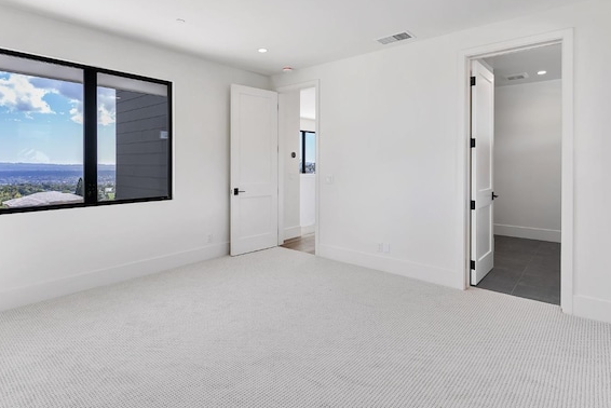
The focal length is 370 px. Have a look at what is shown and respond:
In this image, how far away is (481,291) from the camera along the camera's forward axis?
3.70 meters

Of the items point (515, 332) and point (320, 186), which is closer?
point (515, 332)

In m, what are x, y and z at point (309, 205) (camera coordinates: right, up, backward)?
(0.08, -0.03, -7.75)

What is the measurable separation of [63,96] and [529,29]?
443cm

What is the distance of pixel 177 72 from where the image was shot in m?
4.49

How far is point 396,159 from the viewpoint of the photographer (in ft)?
13.9

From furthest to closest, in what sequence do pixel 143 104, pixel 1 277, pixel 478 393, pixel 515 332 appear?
pixel 143 104 → pixel 1 277 → pixel 515 332 → pixel 478 393

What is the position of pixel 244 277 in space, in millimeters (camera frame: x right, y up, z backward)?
(-682, -828, -4175)

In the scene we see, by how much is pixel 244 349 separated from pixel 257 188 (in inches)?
121

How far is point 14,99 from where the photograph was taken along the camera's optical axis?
3.36 metres

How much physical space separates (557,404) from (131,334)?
9.10ft

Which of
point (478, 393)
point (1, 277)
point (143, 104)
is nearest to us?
point (478, 393)

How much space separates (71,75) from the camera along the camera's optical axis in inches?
145

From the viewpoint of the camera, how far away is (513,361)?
237cm

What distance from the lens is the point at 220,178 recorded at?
5.08 metres

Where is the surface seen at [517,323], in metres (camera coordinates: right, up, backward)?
(1.71, -0.96, -2.94)

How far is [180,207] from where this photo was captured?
15.2ft

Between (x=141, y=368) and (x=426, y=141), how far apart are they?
10.9ft

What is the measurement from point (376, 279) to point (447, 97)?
2093 millimetres

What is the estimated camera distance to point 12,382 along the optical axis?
2185 millimetres

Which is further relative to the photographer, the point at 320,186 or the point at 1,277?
the point at 320,186

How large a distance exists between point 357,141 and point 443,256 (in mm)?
1702

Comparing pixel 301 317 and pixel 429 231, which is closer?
pixel 301 317
